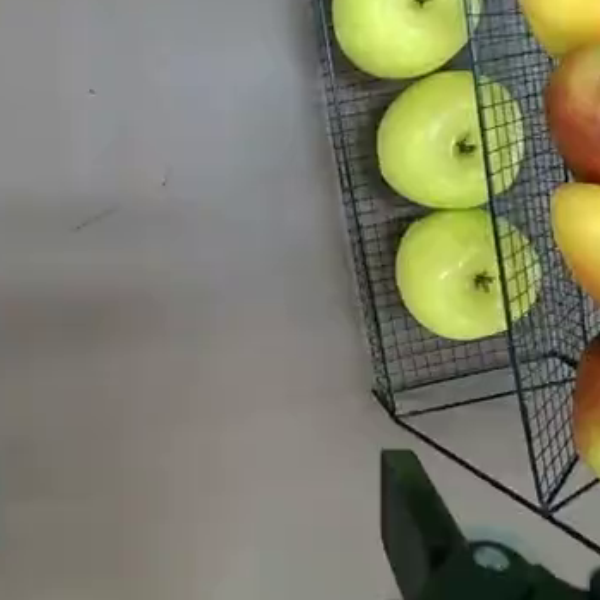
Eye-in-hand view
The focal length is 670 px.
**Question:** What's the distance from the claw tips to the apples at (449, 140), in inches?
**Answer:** 16.2 inches.

